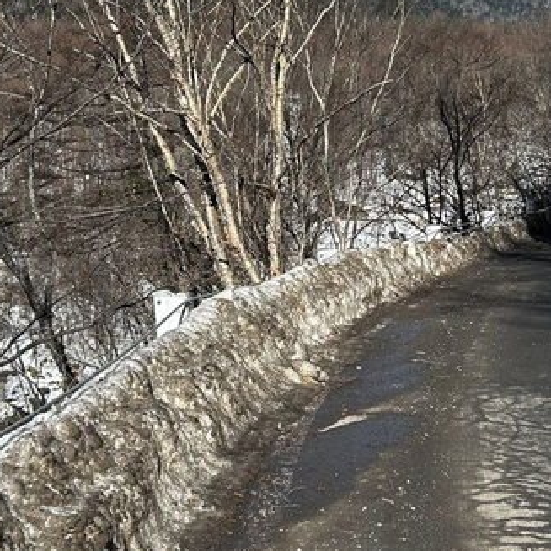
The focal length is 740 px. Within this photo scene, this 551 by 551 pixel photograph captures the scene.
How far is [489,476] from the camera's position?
483cm

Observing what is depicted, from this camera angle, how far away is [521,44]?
5340cm

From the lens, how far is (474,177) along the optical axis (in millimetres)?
30047

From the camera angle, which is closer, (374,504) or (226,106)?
(374,504)

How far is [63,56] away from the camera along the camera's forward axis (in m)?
12.2

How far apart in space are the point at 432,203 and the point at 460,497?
32216 millimetres

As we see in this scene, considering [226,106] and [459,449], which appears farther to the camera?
[226,106]

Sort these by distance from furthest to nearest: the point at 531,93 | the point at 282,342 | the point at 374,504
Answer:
the point at 531,93, the point at 282,342, the point at 374,504

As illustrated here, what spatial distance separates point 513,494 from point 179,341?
2.80 meters

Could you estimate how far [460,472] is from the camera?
16.2 feet

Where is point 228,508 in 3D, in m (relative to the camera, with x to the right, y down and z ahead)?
(-0.29, 1.48, 4.70)

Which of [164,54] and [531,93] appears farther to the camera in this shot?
[531,93]

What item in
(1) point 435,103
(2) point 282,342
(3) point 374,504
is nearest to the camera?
(3) point 374,504

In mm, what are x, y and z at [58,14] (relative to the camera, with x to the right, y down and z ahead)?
(-3288, -3981, 11840)

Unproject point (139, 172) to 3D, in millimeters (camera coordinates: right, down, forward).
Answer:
(-2743, -2078, 15489)

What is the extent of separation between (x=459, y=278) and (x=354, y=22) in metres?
6.42

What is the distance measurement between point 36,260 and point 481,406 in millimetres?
13518

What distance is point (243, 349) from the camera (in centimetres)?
682

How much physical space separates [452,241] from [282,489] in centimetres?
1073

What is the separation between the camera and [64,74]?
400 inches

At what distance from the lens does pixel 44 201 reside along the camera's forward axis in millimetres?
16006

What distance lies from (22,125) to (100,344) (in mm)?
12808

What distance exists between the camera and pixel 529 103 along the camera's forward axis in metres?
39.6
